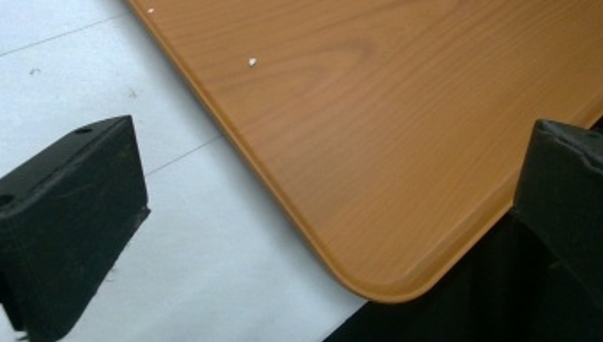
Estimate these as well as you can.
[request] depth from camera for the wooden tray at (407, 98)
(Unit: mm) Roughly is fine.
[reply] It's about 227mm away.
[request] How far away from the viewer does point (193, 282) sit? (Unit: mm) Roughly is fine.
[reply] 165mm, roughly.
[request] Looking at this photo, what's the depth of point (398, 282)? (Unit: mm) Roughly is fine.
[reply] About 182mm from the camera.
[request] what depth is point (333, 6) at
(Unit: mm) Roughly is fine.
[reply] Somewhere near 243mm.
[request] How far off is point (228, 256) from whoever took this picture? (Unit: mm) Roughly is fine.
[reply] About 173mm from the camera.
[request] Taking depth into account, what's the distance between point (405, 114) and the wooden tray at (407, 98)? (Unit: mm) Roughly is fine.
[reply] About 11mm apart.
